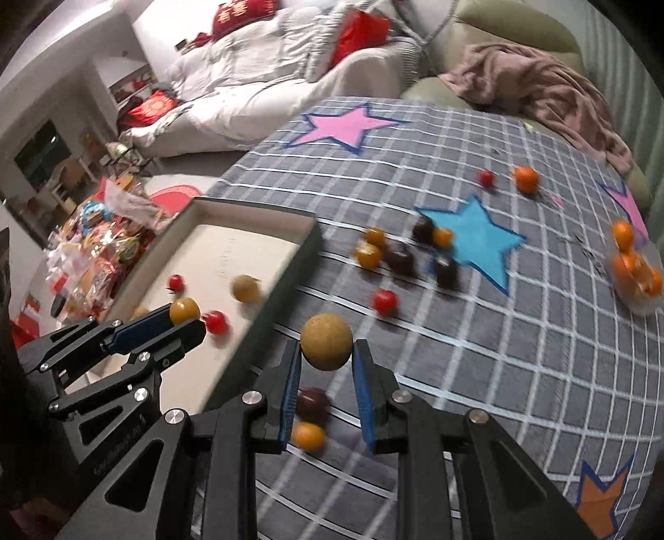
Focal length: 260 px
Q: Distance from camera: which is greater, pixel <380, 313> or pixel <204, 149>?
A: pixel <204, 149>
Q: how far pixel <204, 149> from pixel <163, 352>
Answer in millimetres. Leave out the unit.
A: 1810
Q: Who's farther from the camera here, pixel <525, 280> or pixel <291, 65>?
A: pixel <291, 65>
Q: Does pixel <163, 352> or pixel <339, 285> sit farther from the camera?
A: pixel <339, 285>
